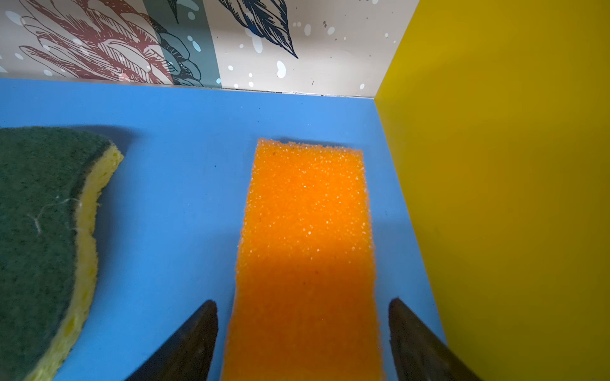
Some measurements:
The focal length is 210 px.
Would a left-to-right scan of this photo reach the grainy green sponge at <58, 164> before the orange rectangular foam sponge at <303, 326>? Yes.
Starting a slow upward pan at the bottom of the picture, which would a viewer see before the other: the grainy green sponge at <58, 164> or the orange rectangular foam sponge at <303, 326>? The orange rectangular foam sponge.
Which way, leftward or rightward in the camera's view, must the orange rectangular foam sponge at <303, 326> be slid to knock into the grainy green sponge at <58, 164>? Leftward.
